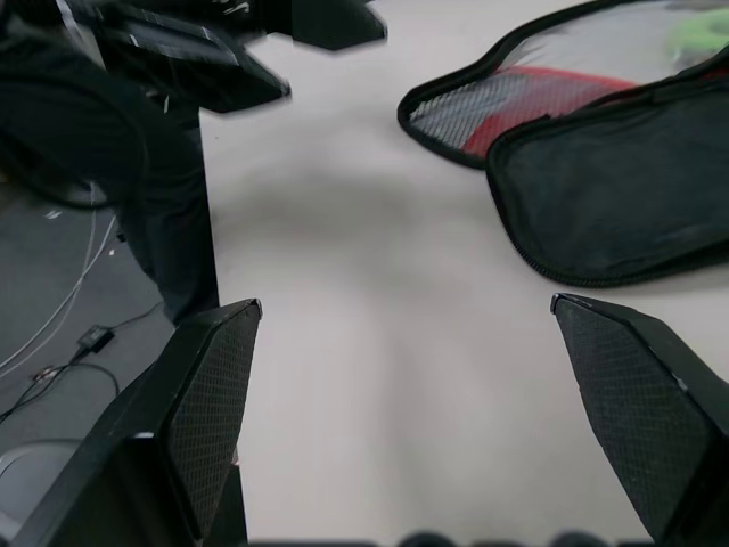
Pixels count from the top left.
Depth estimate for the spot at pixel [656, 106], please.
(a) 442 millimetres
(b) 250 millimetres
(c) 142 millimetres
(d) 781 millimetres
b
How far does the spot at pixel [496, 246] lie from the point of view of this shot?
(a) 217 millimetres
(b) 118 millimetres
a
Estimate the distance from the camera to the spot at pixel [310, 221].
(a) 907 millimetres
(b) 1686 millimetres
(c) 488 millimetres
(d) 263 millimetres
d
distance from camera to the spot at pixel [590, 137]?
(a) 417 millimetres
(b) 245 millimetres
(c) 709 millimetres
(d) 144 millimetres
b
